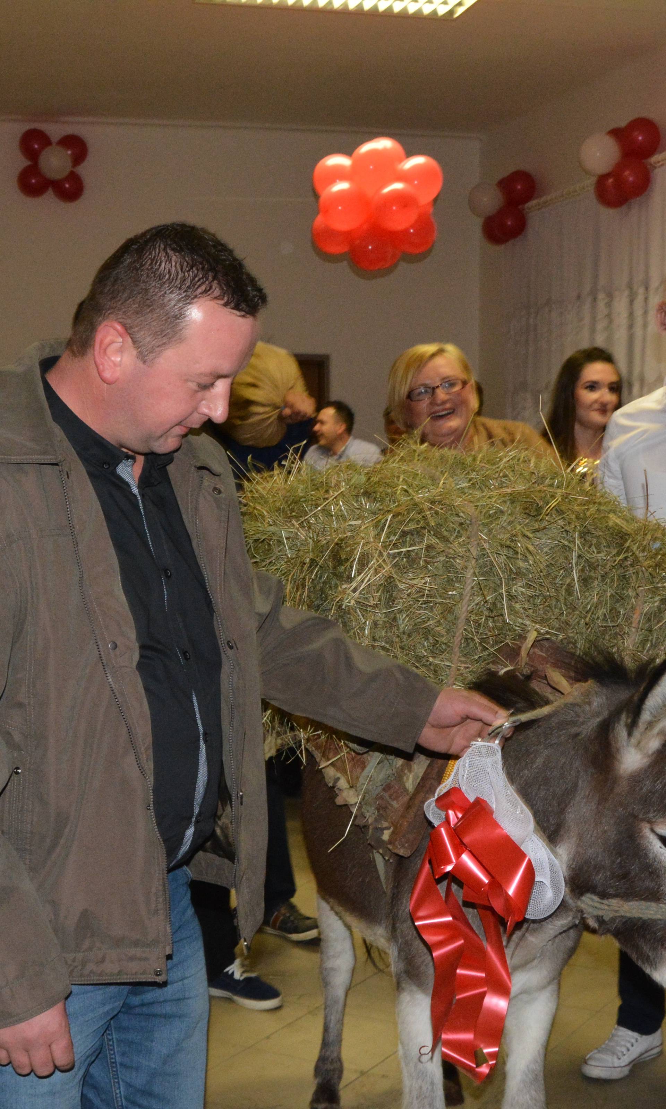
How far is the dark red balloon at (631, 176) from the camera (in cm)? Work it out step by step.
Edge pixels: (626, 156), (626, 201)
Physical span ≈ 33.2 cm
Apparent span = 201 − 156 = 45 px
Focal length ≈ 1030 px
Distance = focal length × physical span ÷ apparent span = 1030 × 33.2 ÷ 45 = 759.9 cm
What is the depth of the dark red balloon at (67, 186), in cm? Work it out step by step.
Edge pixels: (54, 195), (82, 179)
Physical span ≈ 28.4 cm
Apparent span = √((82 − 54)² + (195 − 179)²) = 32 px
Distance = focal length × physical span ÷ apparent span = 1030 × 28.4 ÷ 32 = 914.1 cm
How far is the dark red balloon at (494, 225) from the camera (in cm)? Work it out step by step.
Edge pixels: (488, 215), (500, 245)
Physical span ≈ 29.1 cm
Apparent span = √((500 − 488)² + (245 − 215)²) = 32 px
Distance = focal length × physical span ÷ apparent span = 1030 × 29.1 ÷ 32 = 936.7 cm
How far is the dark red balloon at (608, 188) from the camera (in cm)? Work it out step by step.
Edge pixels: (599, 175), (616, 208)
Physical span ≈ 27.9 cm
Apparent span = √((616 − 599)² + (208 − 175)²) = 37 px
Distance = focal length × physical span ÷ apparent span = 1030 × 27.9 ÷ 37 = 776.7 cm
